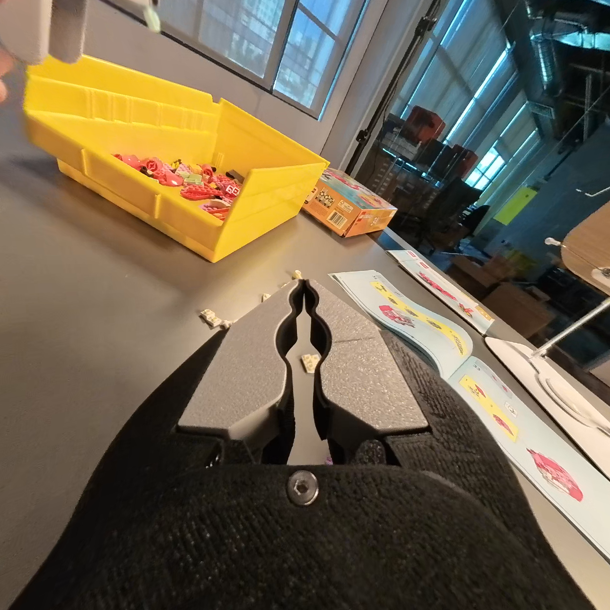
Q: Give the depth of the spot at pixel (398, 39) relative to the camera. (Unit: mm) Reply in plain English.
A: The depth of the spot at pixel (398, 39) is 2659 millimetres.
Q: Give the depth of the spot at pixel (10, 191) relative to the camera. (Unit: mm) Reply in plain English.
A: The depth of the spot at pixel (10, 191) is 222 millimetres.
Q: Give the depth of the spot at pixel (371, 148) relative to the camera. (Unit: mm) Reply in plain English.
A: The depth of the spot at pixel (371, 148) is 3472 millimetres.
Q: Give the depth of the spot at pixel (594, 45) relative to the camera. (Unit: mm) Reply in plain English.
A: The depth of the spot at pixel (594, 45) is 2976 millimetres.
